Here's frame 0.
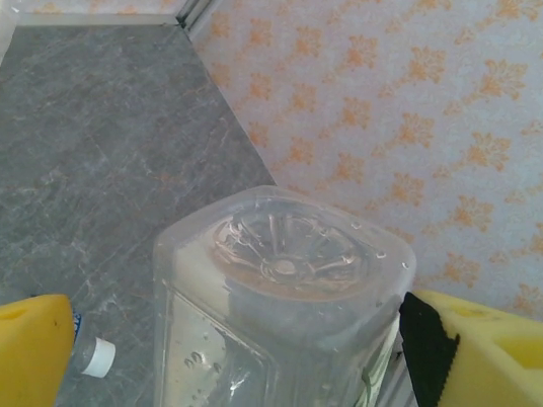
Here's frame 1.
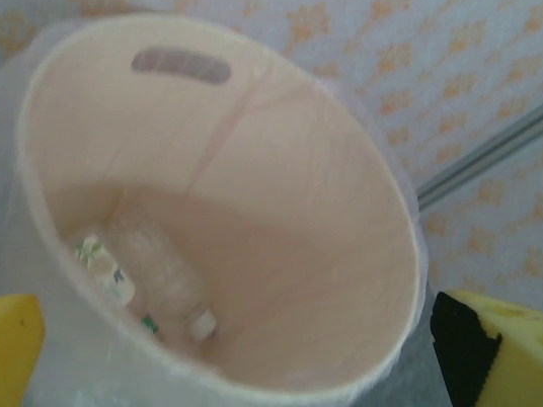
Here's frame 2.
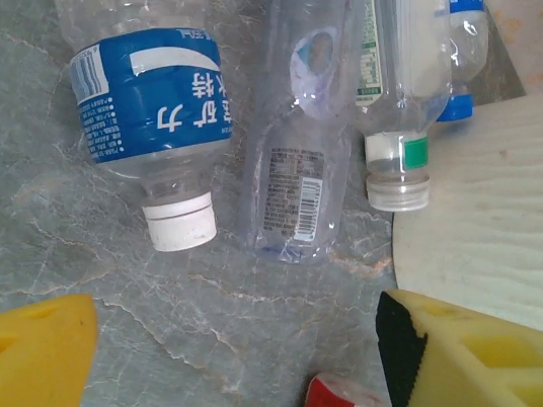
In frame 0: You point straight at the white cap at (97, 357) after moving 0.122 meters to the left and 0.239 meters down.
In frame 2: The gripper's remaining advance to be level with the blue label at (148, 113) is 0.070 meters.
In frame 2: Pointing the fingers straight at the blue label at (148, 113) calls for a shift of 0.032 meters to the left and 0.025 meters up.
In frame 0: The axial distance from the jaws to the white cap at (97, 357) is 0.174 meters.
